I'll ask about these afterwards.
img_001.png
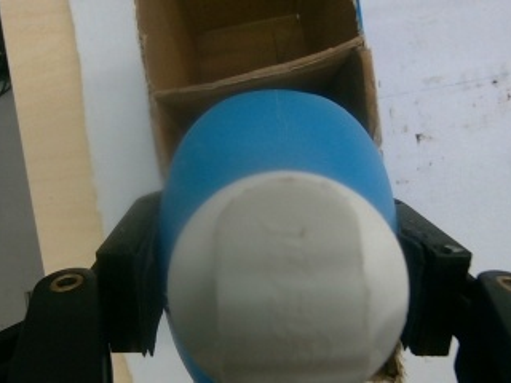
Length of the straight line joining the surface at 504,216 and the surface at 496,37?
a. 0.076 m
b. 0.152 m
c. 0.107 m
b.
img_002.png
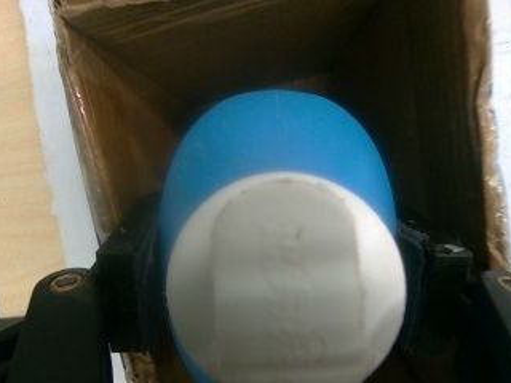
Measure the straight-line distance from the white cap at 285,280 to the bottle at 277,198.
0.015 m.
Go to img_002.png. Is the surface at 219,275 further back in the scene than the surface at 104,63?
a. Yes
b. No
b.
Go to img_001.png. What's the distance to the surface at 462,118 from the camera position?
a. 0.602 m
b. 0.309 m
b.
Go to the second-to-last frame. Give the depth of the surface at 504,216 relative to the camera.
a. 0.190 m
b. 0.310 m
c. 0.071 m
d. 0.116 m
b.
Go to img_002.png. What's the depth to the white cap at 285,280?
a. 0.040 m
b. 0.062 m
b.
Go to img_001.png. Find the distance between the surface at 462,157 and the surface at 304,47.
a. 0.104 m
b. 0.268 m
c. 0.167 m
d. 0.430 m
c.
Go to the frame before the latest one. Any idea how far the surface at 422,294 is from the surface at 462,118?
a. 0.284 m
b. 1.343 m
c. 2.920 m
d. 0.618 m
a.
